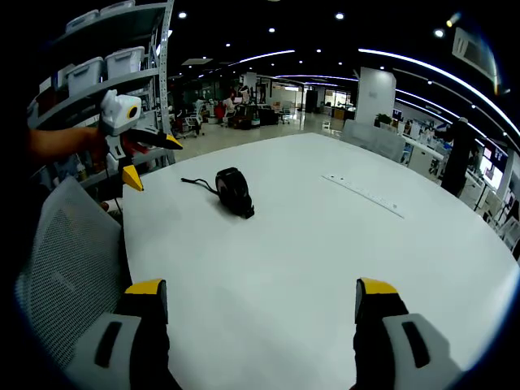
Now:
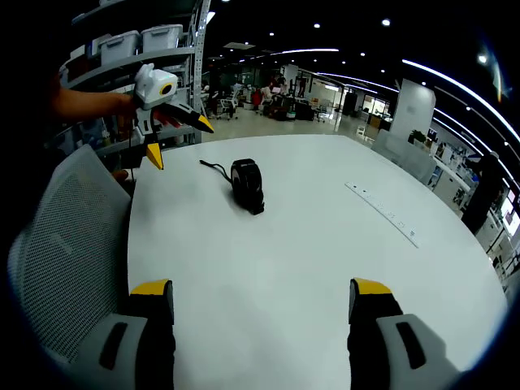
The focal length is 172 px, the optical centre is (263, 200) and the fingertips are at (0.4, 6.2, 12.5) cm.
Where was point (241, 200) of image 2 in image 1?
[231, 207]
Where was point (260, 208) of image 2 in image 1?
[250, 211]
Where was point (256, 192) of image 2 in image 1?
[244, 198]
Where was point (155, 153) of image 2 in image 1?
[133, 175]
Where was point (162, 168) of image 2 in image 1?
[142, 189]
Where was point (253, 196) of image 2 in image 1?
[242, 201]
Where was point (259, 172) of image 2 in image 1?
[244, 178]
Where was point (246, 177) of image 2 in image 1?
[233, 184]
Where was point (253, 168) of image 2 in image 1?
[238, 175]
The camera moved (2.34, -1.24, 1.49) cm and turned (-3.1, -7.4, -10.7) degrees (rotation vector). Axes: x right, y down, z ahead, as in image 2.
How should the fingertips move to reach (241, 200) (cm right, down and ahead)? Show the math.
Same point in image 1: (231, 207)
Lens distortion: too large to triangulate
Depth by eye ≈ 35.8 cm
Right of the camera = (x - centre x) · depth / focal length = (241 - 263) · 35.8 / 172 = -4.6 cm
Down from the camera = (y - centre y) · depth / focal length = (200 - 200) · 35.8 / 172 = 0.0 cm
From the fingertips = (right, down, depth) - fingertips = (-4.6, 0.0, 35.8) - (0.4, 6.2, 12.5) = (-5.0, -6.2, 23.3) cm
Between the fingers? no
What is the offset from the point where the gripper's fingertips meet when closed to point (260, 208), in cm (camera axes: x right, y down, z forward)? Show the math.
Same point in image 1: (250, 211)
Lens distortion: small
With the camera's turn undone = (250, 211) rotated by (3.1, 7.4, 10.7) degrees = (271, 201)
Disparity in x = 271 - 260 = 11 px
Pixels from centre = 271 - 263 = 8 px
Depth = (focal length · move right - pixels from centre · move ahead) / disparity = (172 · 2.34 - 8 · 1.49) / 11 = (402.48 - 11.92) / 11 = 390.56 / 11 = 35.5 cm
Right of the camera ≈ -0.6 cm
Down from the camera ≈ 1.5 cm
From the fingertips = (right, down, depth) - fingertips = (-0.6, 1.5, 35.5) - (0.4, 6.2, 12.5) = (-1.0, -4.7, 23.0) cm
Between the fingers? no
